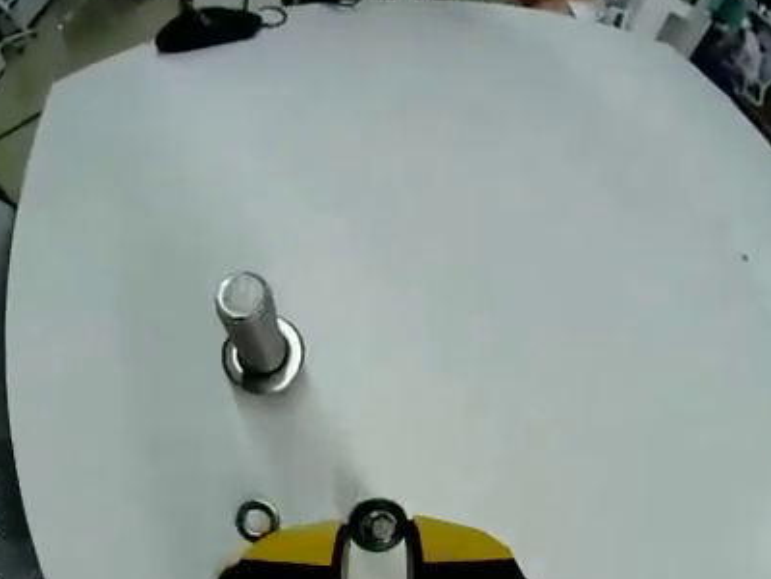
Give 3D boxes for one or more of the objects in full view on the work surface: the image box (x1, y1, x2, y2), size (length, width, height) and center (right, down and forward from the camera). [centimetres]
silver metal bolt: [216, 272, 305, 394], [3.5, 2.3, 6.9], [-5.0, 2.3, 15.3] cm

